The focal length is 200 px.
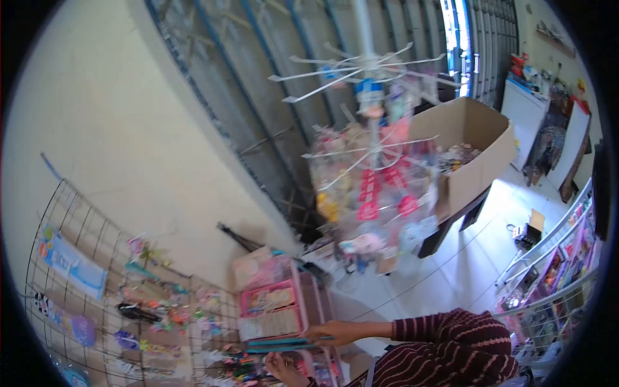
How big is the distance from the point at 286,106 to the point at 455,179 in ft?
2.297

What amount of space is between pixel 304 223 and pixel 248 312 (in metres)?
0.703

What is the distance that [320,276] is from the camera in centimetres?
127.2

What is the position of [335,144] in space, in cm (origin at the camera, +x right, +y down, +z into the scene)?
(9.2, -13.5, 58.5)

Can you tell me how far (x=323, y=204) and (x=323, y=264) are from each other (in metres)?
0.815

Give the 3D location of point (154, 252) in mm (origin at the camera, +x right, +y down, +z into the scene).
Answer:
(-447, 189, 443)

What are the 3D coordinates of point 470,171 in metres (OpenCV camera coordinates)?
(0.563, -0.061, 0.498)

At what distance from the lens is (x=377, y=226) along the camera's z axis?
18.15 inches

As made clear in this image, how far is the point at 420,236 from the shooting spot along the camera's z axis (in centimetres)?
43.6

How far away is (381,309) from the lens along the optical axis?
100.5 centimetres

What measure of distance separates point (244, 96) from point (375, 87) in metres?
0.546

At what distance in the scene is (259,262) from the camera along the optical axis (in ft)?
2.503

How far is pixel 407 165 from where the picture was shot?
475 mm

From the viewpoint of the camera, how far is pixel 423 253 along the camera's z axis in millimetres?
1109

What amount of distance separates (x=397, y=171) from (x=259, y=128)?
562 millimetres

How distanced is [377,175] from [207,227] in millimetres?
766

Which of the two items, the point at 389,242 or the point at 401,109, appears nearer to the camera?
the point at 401,109

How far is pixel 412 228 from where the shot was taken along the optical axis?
0.426m

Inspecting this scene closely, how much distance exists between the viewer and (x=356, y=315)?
103.0cm
